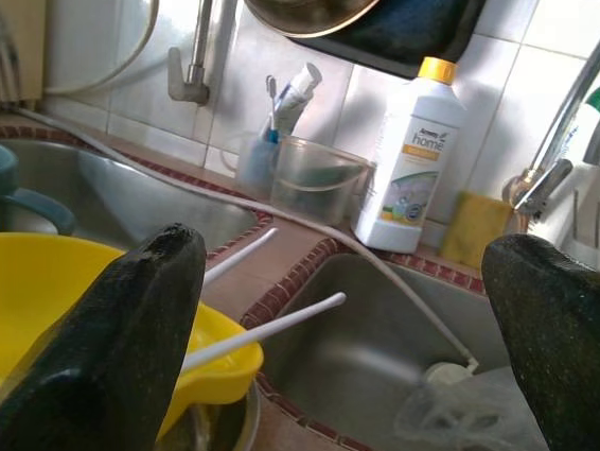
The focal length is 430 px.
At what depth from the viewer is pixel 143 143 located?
704mm

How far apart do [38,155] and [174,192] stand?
0.708ft

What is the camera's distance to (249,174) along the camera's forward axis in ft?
1.925

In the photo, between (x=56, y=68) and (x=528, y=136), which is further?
(x=56, y=68)

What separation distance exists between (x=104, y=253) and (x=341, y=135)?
446 millimetres

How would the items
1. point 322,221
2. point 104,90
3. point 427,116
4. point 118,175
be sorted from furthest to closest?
point 104,90, point 118,175, point 322,221, point 427,116

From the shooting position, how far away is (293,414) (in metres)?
0.232

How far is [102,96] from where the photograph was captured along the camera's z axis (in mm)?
707

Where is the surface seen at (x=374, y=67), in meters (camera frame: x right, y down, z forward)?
(0.099, -0.211, 0.561)

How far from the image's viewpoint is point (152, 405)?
0.072m

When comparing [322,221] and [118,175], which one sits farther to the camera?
[118,175]

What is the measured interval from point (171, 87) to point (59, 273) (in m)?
0.448

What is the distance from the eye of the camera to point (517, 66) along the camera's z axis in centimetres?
51.6

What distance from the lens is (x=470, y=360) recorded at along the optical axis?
1.684 feet

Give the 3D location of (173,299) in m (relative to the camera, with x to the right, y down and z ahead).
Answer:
(-0.024, 0.014, 0.080)

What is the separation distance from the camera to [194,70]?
610 mm

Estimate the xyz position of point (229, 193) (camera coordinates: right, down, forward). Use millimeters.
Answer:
(-97, -44, 585)

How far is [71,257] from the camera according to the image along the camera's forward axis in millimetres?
199

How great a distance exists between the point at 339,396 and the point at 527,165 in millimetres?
373

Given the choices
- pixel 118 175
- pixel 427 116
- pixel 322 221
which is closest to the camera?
pixel 427 116

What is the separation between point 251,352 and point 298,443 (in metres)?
0.066

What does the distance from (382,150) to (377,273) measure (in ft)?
0.492
